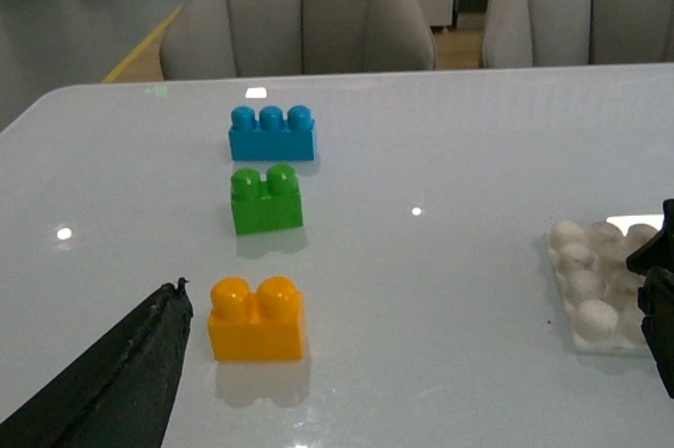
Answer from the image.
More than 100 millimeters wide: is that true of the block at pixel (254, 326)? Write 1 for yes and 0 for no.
0
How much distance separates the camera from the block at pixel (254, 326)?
The depth is 0.376 meters.
